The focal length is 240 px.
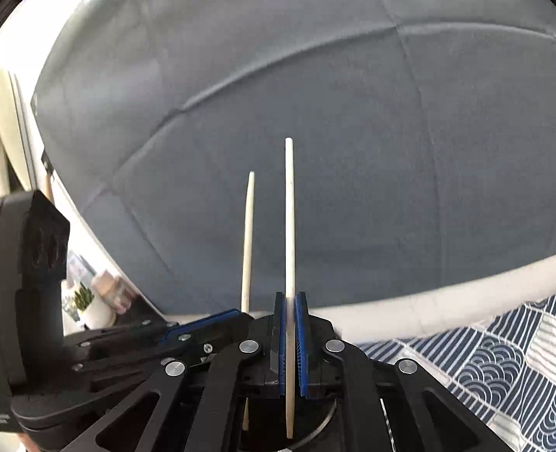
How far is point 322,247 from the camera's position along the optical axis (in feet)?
0.864

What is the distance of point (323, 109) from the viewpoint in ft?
0.587

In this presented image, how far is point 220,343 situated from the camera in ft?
0.386

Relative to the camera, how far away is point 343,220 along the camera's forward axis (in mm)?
236

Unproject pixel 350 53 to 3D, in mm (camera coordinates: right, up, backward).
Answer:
(55, 138, -145)

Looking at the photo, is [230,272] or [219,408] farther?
[230,272]

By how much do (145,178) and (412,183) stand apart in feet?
0.997

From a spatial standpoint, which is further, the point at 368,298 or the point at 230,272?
the point at 230,272

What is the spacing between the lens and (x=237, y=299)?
0.369 m

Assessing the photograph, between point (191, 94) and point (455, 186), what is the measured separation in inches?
10.57

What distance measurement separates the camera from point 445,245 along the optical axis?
0.719 ft

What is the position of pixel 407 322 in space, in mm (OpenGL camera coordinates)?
(171, -125, -263)

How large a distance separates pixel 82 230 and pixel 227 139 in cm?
45.6

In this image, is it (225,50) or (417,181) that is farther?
(417,181)

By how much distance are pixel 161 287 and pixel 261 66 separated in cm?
42.0

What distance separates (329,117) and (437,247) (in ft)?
0.597

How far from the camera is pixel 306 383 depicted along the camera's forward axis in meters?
0.064

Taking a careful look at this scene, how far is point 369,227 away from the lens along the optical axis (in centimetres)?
23.4

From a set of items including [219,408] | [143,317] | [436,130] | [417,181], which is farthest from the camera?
[143,317]

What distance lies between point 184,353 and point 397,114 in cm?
22.1

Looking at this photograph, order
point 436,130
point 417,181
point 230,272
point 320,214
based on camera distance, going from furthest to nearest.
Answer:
point 230,272
point 320,214
point 417,181
point 436,130

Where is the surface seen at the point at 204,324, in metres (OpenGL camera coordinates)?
(-0.043, -0.056, -0.125)

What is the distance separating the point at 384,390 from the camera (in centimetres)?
6.0
